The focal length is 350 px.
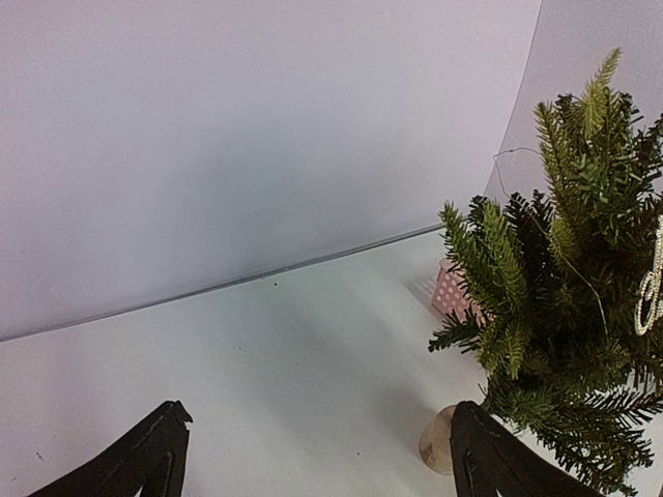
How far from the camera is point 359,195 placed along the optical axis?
63.1 cm

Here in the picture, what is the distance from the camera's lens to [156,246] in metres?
0.46

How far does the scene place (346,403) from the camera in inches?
15.98

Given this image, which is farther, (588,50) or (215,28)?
(588,50)

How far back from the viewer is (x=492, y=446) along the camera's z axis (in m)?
0.07

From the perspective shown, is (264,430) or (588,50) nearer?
(264,430)

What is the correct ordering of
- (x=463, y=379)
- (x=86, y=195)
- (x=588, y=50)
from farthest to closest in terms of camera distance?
(x=588, y=50) → (x=463, y=379) → (x=86, y=195)

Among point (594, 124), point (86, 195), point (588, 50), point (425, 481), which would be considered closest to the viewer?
point (594, 124)

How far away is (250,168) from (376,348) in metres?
0.31

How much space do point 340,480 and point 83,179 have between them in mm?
450

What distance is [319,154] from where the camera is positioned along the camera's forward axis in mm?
530

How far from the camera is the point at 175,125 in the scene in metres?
0.38

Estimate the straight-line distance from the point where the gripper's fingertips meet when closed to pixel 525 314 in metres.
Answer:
0.15

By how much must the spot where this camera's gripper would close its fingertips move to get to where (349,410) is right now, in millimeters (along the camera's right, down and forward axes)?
(34, 152, 305)

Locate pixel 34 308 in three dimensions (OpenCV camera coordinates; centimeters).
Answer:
(-41.2, 9.4, 38.5)

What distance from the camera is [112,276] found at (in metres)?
0.44

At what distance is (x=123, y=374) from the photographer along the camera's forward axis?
380mm

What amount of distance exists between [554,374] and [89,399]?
0.47m

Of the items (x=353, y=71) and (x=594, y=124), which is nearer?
(x=594, y=124)

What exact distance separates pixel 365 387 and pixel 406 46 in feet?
1.67

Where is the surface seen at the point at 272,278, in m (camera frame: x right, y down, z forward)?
(-0.081, 0.058, 0.579)

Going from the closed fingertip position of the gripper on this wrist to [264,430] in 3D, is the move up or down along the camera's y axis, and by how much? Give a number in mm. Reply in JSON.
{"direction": "down", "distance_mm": 161}

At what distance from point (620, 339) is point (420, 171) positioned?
0.59 metres

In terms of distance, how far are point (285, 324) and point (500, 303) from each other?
1.212 feet

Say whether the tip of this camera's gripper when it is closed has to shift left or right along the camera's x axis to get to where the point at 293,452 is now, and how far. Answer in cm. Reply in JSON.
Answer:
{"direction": "left", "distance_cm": 3.1}

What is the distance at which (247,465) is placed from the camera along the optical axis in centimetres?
32.1

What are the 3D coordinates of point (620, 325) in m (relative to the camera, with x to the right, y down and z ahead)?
(0.149, 0.041, 0.130)
